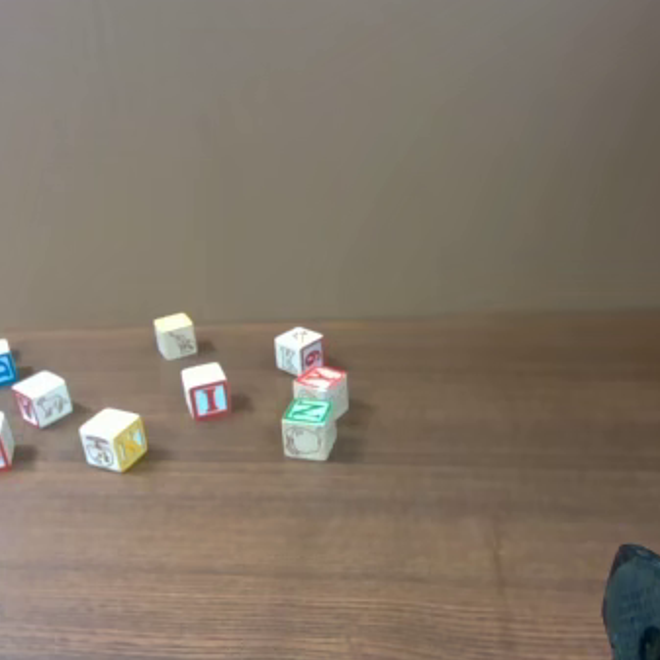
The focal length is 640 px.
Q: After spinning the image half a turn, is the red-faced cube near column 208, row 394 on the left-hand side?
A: No
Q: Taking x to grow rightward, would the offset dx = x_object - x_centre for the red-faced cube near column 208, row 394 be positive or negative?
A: Negative
